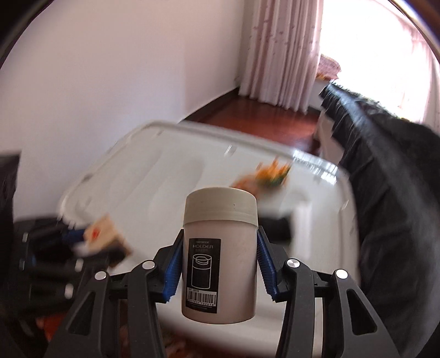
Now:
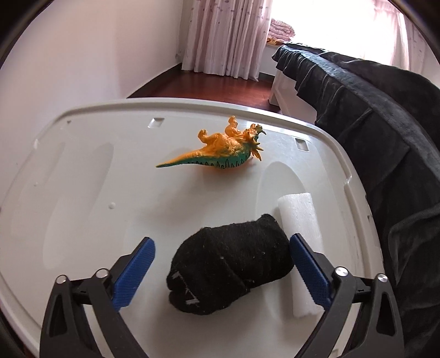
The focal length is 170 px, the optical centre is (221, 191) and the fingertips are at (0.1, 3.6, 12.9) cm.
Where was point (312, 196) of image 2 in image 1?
[313, 213]
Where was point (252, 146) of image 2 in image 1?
[283, 178]
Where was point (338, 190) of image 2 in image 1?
[334, 211]
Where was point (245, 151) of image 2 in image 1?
[278, 180]
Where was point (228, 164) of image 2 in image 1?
[269, 186]
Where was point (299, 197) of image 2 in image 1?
[305, 212]
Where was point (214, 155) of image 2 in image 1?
[263, 180]
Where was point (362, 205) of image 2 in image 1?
[349, 223]
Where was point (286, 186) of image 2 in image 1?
[299, 204]
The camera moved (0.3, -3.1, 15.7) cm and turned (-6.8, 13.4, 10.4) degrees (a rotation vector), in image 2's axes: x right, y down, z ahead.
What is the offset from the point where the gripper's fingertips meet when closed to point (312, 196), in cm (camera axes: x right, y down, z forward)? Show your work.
Same point in image 1: (313, 213)
Lens distortion: too large to triangulate
Depth by eye ≈ 18.0 cm
Right of the camera ≈ 10.7 cm
Down from the camera ≈ 0.7 cm
From the fingertips = (right, down, depth) - fingertips = (10.7, 0.7, 18.0) - (0.1, 3.6, 12.9) = (10.6, -2.9, 5.1) cm
Would closing now pinch that exact spot? no
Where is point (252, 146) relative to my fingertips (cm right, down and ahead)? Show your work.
Same point in image 1: (283, 178)
Lens distortion: too large to triangulate
Depth by eye ≈ 17.7 cm
Right of the camera ≈ 3.3 cm
Down from the camera ≈ -4.9 cm
From the fingertips = (right, down, depth) - fingertips = (3.3, -4.9, 17.7) - (0.1, 3.6, 12.9) = (3.2, -8.5, 4.8) cm
Would closing now pinch that exact spot? no
